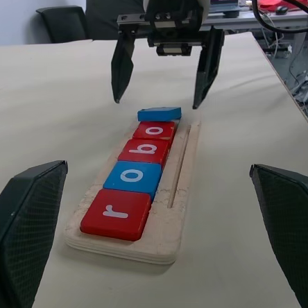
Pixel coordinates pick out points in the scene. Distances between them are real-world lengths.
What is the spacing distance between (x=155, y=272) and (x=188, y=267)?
1.5 centimetres

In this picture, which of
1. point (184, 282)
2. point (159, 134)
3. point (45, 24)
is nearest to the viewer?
point (184, 282)

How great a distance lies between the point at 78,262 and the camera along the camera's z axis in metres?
0.13

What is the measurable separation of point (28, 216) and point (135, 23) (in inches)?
9.05

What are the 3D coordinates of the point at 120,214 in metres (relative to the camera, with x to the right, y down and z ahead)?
(-0.017, 0.031, 0.136)

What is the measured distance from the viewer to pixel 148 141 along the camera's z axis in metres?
0.20

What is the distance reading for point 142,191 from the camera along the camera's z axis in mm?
150

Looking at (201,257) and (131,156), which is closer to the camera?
(201,257)

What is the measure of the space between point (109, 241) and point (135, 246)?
0.50 inches

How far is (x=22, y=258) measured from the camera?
62 millimetres

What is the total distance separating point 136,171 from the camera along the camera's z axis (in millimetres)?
166

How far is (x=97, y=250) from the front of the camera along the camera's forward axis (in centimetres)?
12.8

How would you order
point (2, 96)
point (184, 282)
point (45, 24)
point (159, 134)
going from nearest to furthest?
point (184, 282) → point (159, 134) → point (2, 96) → point (45, 24)

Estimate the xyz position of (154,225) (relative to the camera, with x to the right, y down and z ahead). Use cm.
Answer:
(0.0, 3.6, 13.4)

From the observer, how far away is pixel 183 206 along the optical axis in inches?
5.70

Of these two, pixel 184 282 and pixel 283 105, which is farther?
pixel 283 105

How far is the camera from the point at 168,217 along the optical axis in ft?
0.46

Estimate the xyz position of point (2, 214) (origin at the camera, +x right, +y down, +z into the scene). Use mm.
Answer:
(-34, 14, 60)

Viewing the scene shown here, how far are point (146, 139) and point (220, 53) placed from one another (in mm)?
107

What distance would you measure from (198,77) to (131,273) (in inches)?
6.67

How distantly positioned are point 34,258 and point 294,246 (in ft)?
0.23

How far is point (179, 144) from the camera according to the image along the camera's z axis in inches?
7.98

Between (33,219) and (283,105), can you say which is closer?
(33,219)
